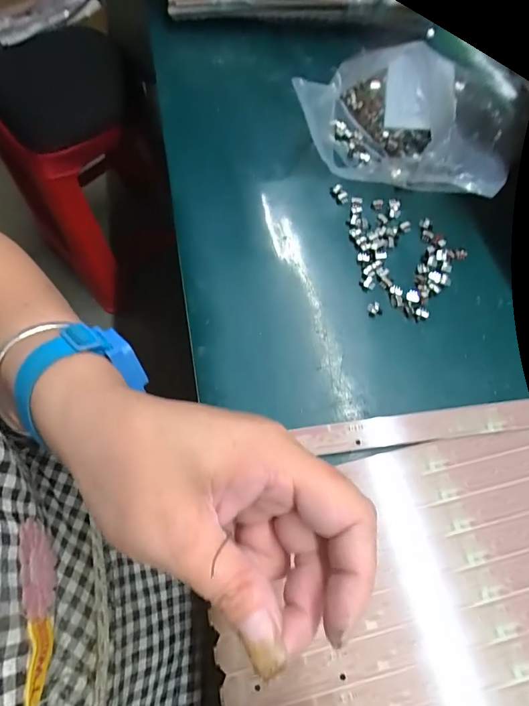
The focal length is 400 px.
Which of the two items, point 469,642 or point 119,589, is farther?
point 119,589

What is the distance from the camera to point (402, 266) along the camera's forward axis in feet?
1.039

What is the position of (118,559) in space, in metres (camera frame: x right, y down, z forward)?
(-0.091, 0.128, 0.248)

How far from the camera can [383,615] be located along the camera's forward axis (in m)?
0.211

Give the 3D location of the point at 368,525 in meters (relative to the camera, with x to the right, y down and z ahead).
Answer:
(0.037, 0.061, 0.141)

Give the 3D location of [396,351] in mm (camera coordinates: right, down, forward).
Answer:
(95, -1, 288)

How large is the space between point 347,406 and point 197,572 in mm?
158

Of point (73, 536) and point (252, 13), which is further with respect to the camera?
point (252, 13)

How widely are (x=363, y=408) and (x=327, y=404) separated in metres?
0.024

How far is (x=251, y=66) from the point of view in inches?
21.67

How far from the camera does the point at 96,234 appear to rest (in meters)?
0.939

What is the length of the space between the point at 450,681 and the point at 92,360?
0.234 meters

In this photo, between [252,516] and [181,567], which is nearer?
[181,567]

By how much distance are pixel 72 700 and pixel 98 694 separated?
0.043 feet

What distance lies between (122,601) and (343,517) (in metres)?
0.175

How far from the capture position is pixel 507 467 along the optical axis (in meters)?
0.245

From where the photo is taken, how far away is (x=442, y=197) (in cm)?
34.9

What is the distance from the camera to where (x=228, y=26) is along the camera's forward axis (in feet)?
1.607

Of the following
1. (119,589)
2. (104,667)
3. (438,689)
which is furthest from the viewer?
(119,589)

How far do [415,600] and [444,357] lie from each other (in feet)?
0.512

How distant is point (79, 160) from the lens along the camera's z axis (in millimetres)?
806

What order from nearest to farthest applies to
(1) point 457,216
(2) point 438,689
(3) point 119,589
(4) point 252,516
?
(4) point 252,516 < (2) point 438,689 < (3) point 119,589 < (1) point 457,216

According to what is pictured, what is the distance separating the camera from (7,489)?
17.3cm
